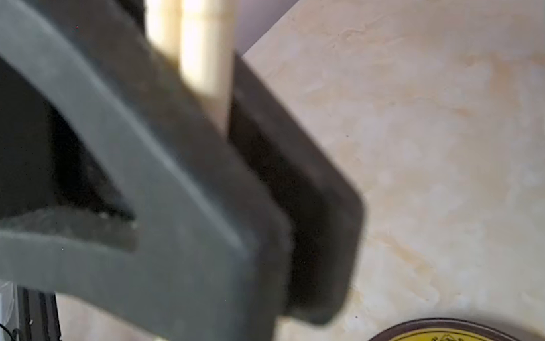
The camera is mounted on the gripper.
[INFO] depth of the point at x=352, y=326: 372 mm
[INFO] farther-by the point at x=345, y=105 vs the point at x=367, y=290: 121 mm
[INFO] Euclidean the point at x=504, y=303–the point at x=535, y=151: 115 mm
[INFO] viewer distance to the point at x=0, y=207: 73 mm
[INFO] viewer distance to the point at x=449, y=336: 329 mm
[INFO] the point at x=504, y=303 z-depth: 339 mm
[INFO] d(the point at x=367, y=290, the point at x=345, y=105): 196 mm
